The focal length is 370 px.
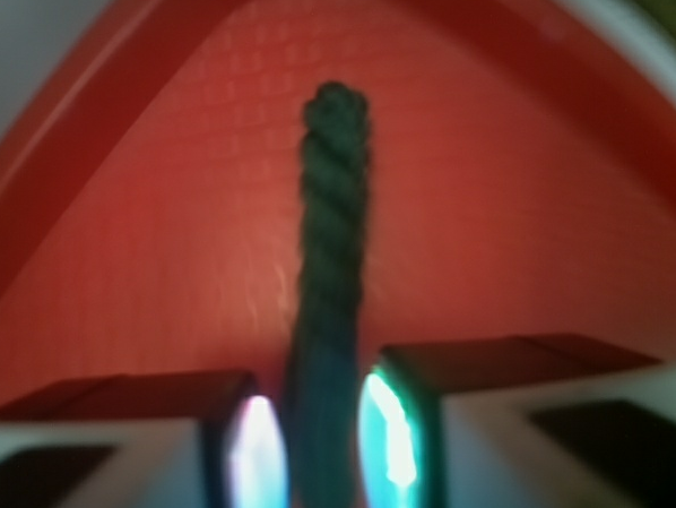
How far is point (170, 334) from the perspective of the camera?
10.2cm

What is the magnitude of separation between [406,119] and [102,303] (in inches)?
4.10

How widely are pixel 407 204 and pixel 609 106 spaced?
0.213 feet

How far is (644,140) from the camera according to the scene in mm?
105

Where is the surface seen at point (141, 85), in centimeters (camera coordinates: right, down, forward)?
(-5.8, -5.0, 10.6)

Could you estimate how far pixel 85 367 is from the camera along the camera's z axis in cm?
10.0

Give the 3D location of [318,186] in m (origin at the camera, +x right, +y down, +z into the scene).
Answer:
(-0.005, -0.019, 0.103)

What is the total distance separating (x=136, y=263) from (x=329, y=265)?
5.7 centimetres

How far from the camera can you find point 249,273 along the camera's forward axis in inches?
4.05

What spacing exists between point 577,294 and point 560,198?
28 mm

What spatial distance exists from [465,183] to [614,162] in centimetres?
4.7

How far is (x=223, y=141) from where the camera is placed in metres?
0.109

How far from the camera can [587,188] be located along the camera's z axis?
0.358 ft

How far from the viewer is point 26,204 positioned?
9.8cm

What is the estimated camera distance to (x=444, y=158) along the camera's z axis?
11.0 cm

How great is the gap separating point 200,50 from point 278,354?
0.095 m

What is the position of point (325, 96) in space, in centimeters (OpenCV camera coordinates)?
(-0.4, -4.7, 11.1)

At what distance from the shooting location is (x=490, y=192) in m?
0.108
